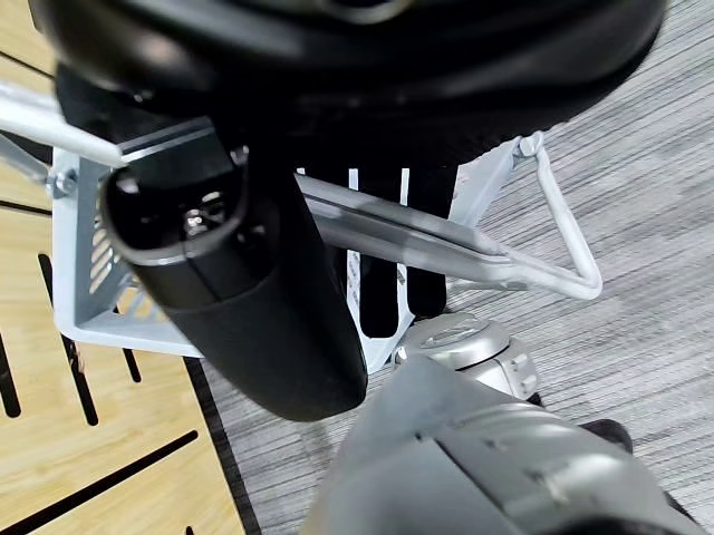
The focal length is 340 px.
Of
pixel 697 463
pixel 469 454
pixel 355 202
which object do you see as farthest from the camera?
pixel 697 463

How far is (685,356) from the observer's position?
0.540m

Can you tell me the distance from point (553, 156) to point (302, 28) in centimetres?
70.3

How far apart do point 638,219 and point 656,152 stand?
117 mm

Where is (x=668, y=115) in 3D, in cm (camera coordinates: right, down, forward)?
(52.7, -27.7, 56.3)

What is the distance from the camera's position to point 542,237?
0.613 metres

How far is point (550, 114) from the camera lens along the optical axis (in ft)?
0.201

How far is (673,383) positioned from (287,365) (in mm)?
721

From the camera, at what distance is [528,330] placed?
61.3 centimetres

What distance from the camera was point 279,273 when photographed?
62 mm

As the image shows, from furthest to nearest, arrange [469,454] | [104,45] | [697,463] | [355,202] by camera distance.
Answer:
[697,463] → [355,202] → [469,454] → [104,45]

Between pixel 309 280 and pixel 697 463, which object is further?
pixel 697 463

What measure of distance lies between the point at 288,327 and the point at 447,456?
0.041 metres

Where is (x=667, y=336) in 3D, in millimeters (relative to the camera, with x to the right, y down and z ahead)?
(509, 93, 549)

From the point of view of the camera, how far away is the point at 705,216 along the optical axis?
539mm

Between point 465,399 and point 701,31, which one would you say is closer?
point 465,399

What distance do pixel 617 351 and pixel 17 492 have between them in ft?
2.922

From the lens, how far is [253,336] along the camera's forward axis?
7.0 cm

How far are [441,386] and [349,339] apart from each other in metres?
0.064

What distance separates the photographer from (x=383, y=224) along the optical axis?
9.8 centimetres

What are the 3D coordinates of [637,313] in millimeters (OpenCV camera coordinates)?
(470, 58, 563)

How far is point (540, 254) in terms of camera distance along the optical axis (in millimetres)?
612

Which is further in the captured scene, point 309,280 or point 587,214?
point 587,214
